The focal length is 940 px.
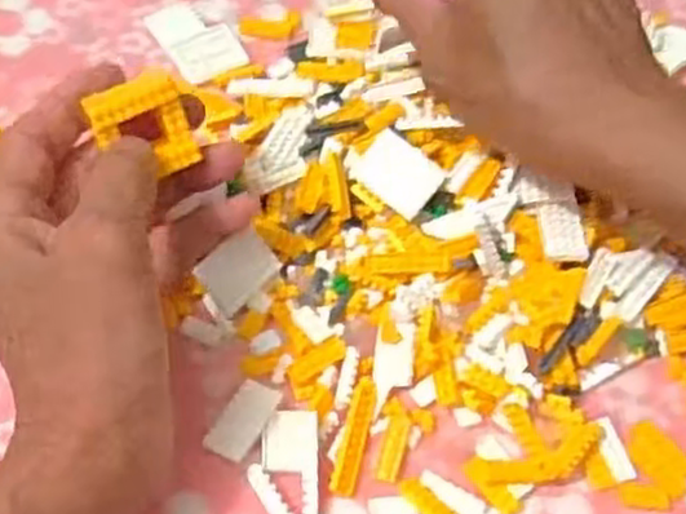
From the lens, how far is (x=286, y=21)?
1.526 feet

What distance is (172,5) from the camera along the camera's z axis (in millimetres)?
471

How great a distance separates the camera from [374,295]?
375 millimetres

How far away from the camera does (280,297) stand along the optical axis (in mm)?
373

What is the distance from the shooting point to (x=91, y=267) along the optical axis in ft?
0.890

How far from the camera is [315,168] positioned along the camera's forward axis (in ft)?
1.286

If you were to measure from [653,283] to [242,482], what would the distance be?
0.184 meters

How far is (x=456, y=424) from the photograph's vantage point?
0.354 metres

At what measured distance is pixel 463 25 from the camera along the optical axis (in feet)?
1.169

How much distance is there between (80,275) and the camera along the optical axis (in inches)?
10.70

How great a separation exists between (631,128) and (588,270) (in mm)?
72

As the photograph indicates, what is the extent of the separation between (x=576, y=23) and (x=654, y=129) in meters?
0.045

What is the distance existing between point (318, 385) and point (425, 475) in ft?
0.167

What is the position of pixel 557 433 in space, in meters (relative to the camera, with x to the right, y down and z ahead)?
(0.076, 0.064, 0.350)

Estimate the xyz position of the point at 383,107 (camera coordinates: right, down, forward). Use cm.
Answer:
(1.6, -6.3, 41.3)

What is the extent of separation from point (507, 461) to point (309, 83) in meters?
0.193

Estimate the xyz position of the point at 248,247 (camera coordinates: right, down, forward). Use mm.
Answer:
(-38, -4, 372)
